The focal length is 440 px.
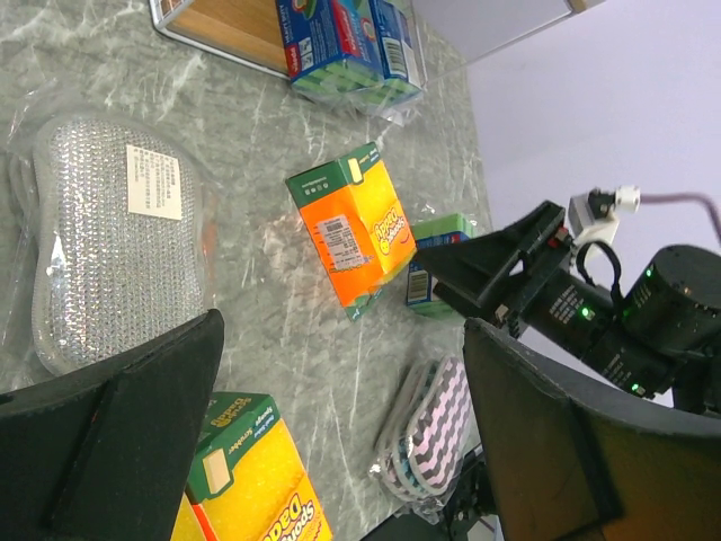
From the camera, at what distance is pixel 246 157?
38.6 cm

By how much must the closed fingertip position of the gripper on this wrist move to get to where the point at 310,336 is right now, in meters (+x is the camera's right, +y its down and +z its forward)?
(-0.039, 0.041, 0.263)

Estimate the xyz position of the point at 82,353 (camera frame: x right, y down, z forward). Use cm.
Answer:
(-13.7, 3.9, 21.6)

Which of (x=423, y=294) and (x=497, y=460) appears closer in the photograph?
(x=497, y=460)

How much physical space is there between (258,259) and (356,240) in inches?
3.59

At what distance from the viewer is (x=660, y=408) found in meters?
0.076

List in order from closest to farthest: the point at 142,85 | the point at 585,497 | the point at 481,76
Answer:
the point at 585,497, the point at 142,85, the point at 481,76

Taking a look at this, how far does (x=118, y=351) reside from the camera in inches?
8.91

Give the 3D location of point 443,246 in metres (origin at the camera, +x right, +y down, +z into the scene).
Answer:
(0.073, -0.024, 0.384)

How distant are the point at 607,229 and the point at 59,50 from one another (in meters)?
0.433

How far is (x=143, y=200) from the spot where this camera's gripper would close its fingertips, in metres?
0.159

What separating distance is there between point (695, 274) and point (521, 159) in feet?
1.958

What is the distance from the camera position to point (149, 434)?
0.099 meters

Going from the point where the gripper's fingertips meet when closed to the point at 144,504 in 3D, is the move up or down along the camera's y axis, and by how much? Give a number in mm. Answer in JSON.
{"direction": "down", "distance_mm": 34}

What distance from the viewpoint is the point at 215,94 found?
1.216 feet

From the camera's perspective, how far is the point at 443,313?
549mm

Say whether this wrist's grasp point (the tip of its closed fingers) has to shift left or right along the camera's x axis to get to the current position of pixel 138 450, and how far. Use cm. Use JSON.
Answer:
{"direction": "left", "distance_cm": 4.2}

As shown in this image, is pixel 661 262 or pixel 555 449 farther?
pixel 661 262

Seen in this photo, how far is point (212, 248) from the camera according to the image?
1.129ft

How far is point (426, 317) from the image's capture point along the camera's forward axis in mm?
591

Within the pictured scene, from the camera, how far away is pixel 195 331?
0.415 feet

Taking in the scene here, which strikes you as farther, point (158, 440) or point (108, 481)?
point (158, 440)

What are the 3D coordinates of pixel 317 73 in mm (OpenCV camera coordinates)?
(-39, -188, 413)

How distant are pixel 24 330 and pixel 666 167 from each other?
2.799ft

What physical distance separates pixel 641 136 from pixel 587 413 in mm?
827

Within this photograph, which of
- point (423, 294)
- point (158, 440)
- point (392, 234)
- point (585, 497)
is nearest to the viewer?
point (585, 497)

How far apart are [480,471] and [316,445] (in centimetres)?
31.5
